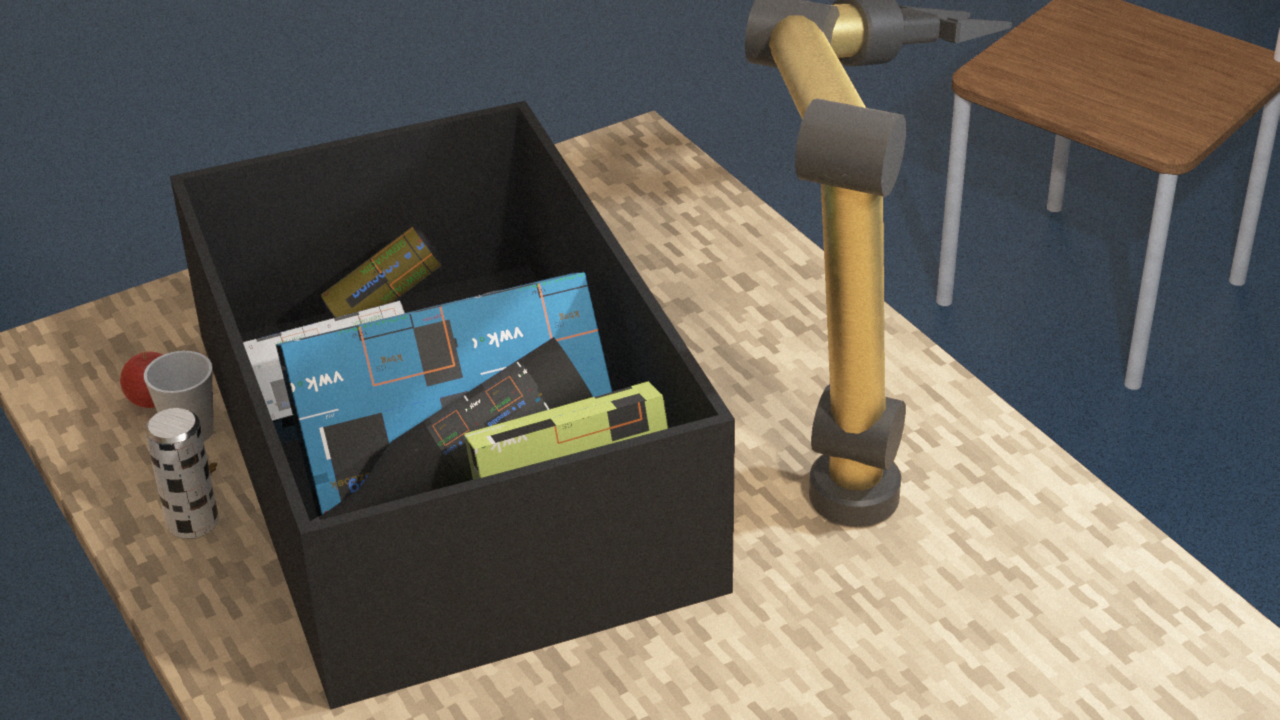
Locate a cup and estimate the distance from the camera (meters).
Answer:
(183,385), 2.153 meters

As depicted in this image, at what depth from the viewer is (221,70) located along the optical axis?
431.4 centimetres

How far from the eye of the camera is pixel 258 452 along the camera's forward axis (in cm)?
191.9

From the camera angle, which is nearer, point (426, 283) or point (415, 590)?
point (415, 590)

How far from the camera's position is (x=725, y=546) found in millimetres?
1910

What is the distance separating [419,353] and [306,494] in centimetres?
20.8

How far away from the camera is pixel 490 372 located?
2.011 meters

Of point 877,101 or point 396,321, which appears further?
point 877,101

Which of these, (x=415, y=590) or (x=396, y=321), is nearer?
(x=415, y=590)

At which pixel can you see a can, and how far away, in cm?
(384,275), 217.8 cm

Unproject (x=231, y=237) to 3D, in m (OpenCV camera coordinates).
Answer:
(-0.448, -0.134, 2.210)

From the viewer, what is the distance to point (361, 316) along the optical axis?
2.145 m

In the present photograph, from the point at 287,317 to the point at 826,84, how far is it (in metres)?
0.795

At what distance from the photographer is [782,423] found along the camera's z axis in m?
2.150

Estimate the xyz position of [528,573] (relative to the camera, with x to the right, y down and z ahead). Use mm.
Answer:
(-102, 194, 1835)

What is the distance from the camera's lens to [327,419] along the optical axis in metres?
1.966

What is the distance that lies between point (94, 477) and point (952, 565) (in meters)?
0.889

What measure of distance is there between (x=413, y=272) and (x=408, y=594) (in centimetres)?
49.4

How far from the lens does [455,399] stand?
2001mm
